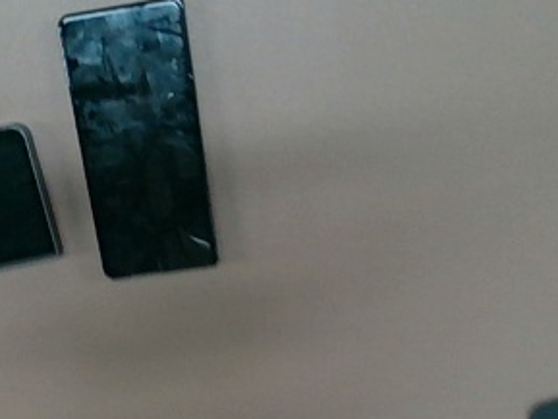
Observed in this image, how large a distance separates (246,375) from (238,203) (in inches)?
4.61

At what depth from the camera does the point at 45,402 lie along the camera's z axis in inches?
18.94

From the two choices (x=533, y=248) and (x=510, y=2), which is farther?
(x=533, y=248)

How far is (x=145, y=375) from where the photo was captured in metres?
0.486

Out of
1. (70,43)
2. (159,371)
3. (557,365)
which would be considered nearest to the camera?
(70,43)

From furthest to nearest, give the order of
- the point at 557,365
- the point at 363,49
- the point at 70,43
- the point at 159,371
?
the point at 557,365, the point at 159,371, the point at 363,49, the point at 70,43

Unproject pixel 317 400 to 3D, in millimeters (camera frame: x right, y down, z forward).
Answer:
(26, 130, 506)

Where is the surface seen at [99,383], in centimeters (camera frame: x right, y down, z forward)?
(-12.0, 11.6, 48.4)

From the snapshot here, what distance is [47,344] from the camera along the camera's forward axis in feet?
1.549

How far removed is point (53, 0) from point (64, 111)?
6.1 cm

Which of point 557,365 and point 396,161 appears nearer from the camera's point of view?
point 396,161

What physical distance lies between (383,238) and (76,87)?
20.8cm

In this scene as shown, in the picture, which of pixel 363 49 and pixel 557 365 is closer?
pixel 363 49

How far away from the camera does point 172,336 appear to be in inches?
19.00

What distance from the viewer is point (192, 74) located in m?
0.436

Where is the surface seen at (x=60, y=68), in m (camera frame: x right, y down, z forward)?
(-0.127, -0.082, 0.435)

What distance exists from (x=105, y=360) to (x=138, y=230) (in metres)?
0.096

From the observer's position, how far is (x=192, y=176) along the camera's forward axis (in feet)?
1.467

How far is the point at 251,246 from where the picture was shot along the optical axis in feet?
1.561

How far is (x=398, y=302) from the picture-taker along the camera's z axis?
497 mm

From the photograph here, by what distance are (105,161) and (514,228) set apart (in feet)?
0.840

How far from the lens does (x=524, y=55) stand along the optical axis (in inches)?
18.47

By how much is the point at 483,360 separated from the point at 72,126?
30.7 centimetres
